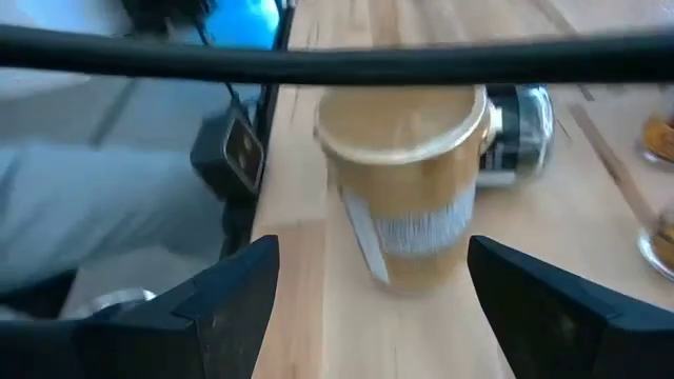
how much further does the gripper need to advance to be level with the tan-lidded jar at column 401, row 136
0.5 in

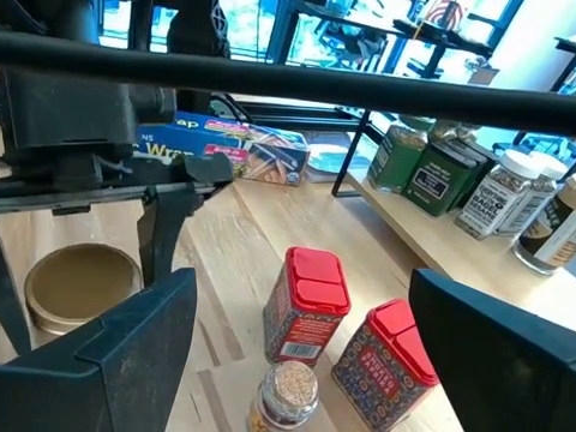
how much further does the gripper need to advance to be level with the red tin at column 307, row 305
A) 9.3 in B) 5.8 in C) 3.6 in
B

